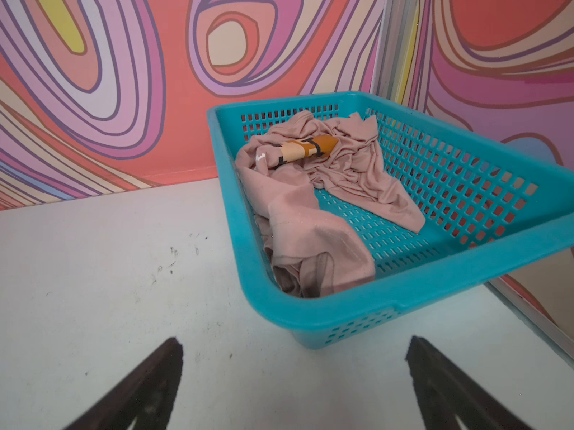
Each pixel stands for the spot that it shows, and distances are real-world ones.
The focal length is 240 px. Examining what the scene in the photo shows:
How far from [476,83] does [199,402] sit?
0.408 m

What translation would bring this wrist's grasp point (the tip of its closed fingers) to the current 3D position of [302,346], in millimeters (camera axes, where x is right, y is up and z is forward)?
(11, -49, 99)

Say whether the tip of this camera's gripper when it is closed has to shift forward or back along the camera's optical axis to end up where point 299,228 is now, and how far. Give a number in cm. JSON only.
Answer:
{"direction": "forward", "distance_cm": 4.8}

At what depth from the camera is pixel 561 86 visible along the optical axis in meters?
0.209

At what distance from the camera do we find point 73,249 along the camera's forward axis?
291 millimetres

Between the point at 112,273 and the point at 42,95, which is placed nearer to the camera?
the point at 112,273

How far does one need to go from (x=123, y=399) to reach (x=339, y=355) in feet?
0.519

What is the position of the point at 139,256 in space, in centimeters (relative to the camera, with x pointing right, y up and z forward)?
(-16.7, -4.3, 27.9)

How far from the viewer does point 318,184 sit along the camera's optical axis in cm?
35.8

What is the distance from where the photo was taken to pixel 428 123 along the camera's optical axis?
0.282 metres

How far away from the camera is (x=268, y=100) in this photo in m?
0.384

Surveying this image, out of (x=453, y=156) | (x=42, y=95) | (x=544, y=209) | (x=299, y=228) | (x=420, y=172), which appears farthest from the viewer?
(x=42, y=95)

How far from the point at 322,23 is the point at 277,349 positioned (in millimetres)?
421

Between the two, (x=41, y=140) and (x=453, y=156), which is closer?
(x=453, y=156)

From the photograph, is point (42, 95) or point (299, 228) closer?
point (299, 228)

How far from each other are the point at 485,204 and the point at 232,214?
0.241 meters

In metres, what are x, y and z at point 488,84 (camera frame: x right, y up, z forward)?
(0.230, 0.140, 0.268)

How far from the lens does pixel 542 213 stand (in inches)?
7.40

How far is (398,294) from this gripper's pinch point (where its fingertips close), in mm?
53

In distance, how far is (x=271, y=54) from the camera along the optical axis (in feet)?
1.230

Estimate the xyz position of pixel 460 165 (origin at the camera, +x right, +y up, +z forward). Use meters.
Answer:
(0.183, 0.049, 0.249)

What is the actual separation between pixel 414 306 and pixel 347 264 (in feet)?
0.137

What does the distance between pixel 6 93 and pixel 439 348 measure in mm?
566

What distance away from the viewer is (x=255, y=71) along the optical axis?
0.382 metres

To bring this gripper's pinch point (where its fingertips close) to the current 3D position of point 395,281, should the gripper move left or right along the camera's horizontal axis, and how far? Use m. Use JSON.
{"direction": "right", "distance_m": 0.049}

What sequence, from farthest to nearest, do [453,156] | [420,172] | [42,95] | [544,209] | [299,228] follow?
1. [42,95]
2. [420,172]
3. [453,156]
4. [544,209]
5. [299,228]

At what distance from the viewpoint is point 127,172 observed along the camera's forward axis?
410 mm
